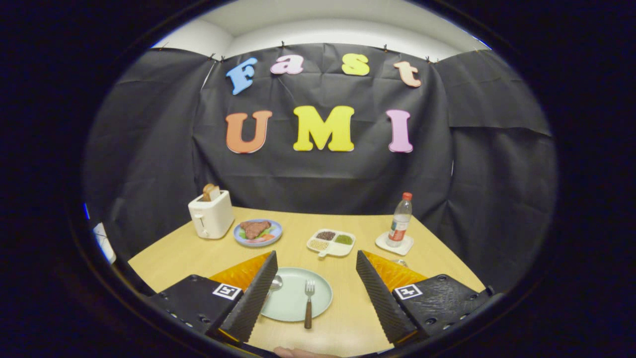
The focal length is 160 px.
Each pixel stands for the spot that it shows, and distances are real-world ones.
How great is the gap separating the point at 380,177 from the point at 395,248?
0.545 meters

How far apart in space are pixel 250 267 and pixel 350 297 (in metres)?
0.330

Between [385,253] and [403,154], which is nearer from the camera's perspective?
[385,253]

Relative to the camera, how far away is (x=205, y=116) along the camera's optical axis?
0.775 meters

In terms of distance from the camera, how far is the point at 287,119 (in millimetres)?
866

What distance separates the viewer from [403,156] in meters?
0.886

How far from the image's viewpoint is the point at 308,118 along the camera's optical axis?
2.854ft

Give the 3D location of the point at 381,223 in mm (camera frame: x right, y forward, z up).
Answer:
(273, 685, -222)

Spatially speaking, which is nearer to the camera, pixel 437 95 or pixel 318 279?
pixel 318 279

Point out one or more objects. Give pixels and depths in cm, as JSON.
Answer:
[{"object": "white coaster", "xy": [394, 244], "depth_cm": 48.1}, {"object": "table", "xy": [198, 251], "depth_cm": 37.3}]

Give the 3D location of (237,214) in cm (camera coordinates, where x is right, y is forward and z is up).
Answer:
(-43.4, 71.8, -18.9)

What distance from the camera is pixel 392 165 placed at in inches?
35.34

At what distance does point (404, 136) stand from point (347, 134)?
14.18 inches

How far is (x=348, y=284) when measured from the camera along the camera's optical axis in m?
0.334

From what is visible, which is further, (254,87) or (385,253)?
(254,87)

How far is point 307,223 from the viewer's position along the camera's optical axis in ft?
2.295

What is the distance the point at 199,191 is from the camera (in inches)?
33.51

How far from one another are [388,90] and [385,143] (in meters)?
0.448
